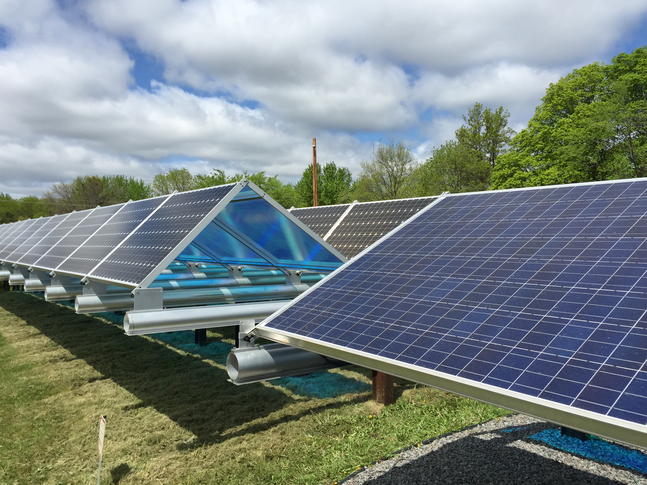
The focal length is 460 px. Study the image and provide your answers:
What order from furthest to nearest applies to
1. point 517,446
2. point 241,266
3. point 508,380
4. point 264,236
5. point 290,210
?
point 290,210 > point 241,266 > point 264,236 > point 517,446 > point 508,380

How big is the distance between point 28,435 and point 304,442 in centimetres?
610

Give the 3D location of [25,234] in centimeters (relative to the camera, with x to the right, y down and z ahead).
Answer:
(-1789, -50, 2759)

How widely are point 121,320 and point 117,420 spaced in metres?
13.3

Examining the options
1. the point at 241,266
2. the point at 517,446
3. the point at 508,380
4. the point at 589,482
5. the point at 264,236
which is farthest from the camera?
the point at 241,266

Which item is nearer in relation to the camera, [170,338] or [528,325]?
[528,325]

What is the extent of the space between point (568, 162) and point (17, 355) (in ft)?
153

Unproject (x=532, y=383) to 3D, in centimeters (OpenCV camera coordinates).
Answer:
(168, 113, 369)

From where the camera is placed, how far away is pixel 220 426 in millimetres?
10419

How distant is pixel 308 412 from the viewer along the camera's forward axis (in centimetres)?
1122

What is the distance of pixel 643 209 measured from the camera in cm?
622

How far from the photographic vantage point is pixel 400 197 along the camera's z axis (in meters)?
63.6

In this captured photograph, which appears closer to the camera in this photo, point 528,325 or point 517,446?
point 528,325

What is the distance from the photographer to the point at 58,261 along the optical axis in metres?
14.1

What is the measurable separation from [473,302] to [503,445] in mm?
5874

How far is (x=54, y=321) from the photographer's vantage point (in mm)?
23065

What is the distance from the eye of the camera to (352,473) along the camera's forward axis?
8.33 m

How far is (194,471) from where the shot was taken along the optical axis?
8.41 metres

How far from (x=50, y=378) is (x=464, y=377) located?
46.4 ft

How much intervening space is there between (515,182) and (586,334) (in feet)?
166

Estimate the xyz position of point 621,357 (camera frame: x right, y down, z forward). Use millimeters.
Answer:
(2370, 914, 3673)

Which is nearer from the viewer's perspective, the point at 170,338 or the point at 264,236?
the point at 264,236

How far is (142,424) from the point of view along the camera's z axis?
1049 centimetres
